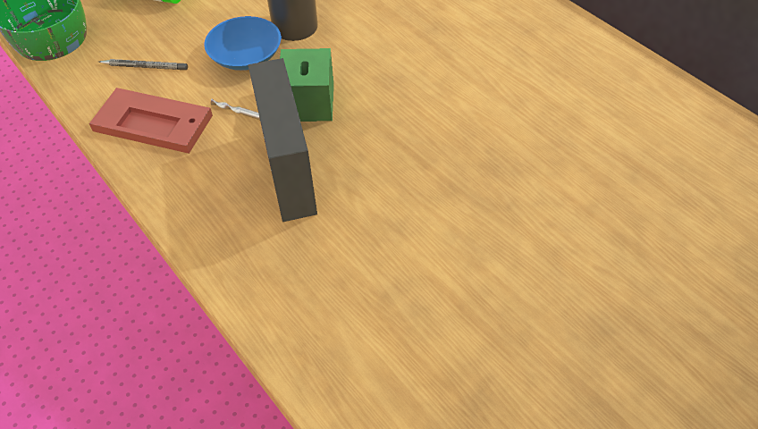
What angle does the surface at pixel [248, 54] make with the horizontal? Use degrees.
0
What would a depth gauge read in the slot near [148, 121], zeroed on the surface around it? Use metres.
0.008
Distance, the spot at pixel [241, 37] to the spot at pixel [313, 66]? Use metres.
0.166
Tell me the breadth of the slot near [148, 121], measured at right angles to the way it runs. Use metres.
0.032
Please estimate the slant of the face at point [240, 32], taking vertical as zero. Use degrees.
45
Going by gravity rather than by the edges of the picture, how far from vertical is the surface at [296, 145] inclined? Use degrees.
90
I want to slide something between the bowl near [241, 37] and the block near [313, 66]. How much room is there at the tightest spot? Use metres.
0.031
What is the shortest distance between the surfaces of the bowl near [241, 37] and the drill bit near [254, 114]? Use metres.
0.046
